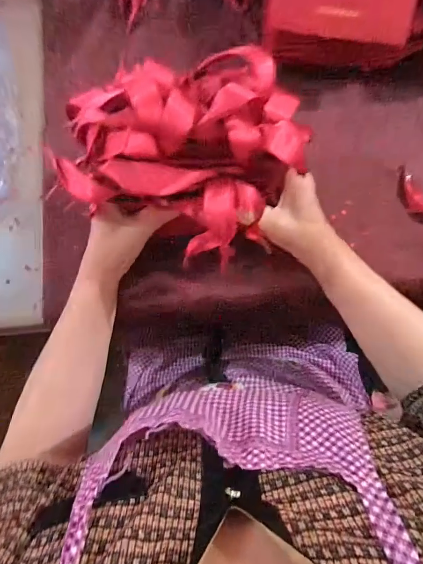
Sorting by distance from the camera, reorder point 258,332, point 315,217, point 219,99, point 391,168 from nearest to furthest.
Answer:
point 219,99 → point 315,217 → point 391,168 → point 258,332

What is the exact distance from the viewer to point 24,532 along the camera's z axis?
0.24 m

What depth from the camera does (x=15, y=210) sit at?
44.0cm

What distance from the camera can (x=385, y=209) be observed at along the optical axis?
41.8 cm

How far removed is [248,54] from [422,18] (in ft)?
0.91

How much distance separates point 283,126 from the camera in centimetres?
26.3

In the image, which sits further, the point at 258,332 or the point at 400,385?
the point at 258,332

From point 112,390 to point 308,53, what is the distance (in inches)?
21.34

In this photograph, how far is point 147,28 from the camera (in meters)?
0.45

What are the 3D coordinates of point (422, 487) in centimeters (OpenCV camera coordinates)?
(13.2, 12.9, 22.6)

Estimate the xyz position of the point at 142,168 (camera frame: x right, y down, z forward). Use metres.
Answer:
(-0.049, -0.082, 0.258)

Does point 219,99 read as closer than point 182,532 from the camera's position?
No

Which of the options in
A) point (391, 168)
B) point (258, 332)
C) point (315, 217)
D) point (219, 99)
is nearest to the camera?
point (219, 99)

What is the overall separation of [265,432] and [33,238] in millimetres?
348

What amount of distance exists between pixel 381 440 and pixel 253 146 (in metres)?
0.24

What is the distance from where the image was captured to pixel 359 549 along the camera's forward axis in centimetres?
18.8

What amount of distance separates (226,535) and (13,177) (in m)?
0.44

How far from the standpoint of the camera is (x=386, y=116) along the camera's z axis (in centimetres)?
42.1

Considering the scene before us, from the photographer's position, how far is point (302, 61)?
1.361 feet

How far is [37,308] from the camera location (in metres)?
0.43

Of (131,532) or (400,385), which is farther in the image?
(400,385)

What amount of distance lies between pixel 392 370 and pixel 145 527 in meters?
0.27

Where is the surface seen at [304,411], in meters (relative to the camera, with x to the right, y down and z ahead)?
(0.079, 0.110, 0.306)
